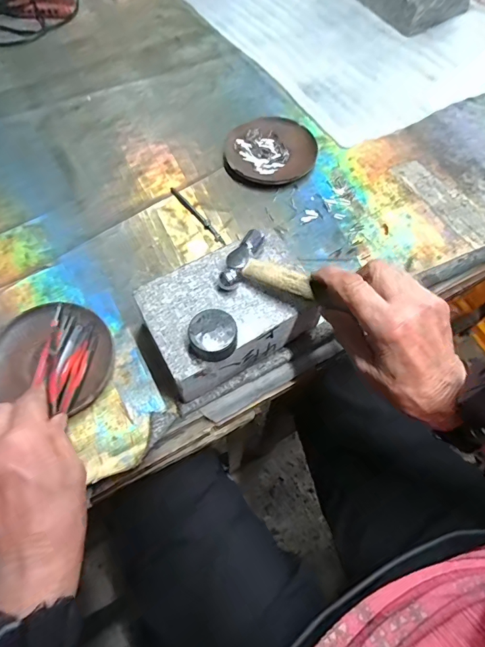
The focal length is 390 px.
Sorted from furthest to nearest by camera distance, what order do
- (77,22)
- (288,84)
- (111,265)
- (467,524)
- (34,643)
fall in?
(77,22)
(288,84)
(111,265)
(467,524)
(34,643)

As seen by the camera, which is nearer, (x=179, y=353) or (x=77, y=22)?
(x=179, y=353)

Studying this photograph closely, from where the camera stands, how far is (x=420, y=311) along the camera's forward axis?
0.254 m

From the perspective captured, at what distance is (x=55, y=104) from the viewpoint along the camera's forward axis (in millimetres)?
552

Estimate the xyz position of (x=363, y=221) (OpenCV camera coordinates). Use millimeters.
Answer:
(142, -121, 459)

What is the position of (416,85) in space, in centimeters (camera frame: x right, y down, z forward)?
(25.6, -35.1, 57.2)

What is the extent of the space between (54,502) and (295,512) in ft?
2.288

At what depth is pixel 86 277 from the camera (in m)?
0.416

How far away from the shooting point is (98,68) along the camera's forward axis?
587 mm

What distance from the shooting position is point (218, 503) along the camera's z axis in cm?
38.5

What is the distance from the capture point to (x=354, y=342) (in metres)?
0.282

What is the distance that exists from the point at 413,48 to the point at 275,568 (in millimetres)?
757

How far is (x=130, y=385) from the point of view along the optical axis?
363 mm

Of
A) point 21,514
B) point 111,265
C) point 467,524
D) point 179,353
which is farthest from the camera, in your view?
point 111,265

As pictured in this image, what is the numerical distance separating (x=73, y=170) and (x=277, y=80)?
32.4 cm

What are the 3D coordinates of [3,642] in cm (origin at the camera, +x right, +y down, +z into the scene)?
(-11.2, 15.0, 18.3)

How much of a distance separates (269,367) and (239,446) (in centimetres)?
53.2

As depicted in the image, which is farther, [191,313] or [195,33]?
[195,33]

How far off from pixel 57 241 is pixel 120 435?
0.237m

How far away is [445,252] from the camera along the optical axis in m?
0.440

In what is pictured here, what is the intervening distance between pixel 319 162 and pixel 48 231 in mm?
342

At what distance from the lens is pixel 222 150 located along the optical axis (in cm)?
49.8
